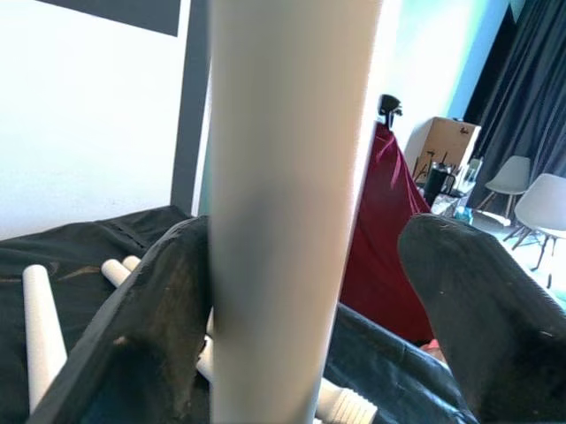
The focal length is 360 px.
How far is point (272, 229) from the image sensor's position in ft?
0.229

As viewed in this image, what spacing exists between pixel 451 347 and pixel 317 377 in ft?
0.113

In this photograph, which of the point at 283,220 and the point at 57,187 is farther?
the point at 57,187

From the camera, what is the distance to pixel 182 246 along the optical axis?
0.241 feet

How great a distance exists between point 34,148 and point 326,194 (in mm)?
711

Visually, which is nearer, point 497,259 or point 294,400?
point 497,259

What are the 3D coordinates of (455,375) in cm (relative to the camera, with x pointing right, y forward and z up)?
(3.5, 7.2, -3.4)

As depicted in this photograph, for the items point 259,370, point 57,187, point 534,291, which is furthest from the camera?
point 57,187

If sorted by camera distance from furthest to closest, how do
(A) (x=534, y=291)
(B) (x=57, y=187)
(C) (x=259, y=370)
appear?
(B) (x=57, y=187)
(C) (x=259, y=370)
(A) (x=534, y=291)

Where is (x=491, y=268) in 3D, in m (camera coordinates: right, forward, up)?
(0.038, 0.066, -0.011)

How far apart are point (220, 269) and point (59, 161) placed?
717mm

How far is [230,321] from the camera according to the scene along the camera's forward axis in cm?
8.0

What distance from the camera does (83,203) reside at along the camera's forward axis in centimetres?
72.9

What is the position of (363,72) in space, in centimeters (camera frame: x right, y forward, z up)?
(1.4, 6.4, 2.5)

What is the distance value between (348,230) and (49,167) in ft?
2.387

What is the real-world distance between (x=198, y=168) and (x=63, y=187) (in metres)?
0.322

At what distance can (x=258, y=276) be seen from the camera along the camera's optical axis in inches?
2.87

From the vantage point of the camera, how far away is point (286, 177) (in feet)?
0.217

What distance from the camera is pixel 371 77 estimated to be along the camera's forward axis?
6.6cm

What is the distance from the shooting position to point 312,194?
68 mm

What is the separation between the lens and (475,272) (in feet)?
0.219

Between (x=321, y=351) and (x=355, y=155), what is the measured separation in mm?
49
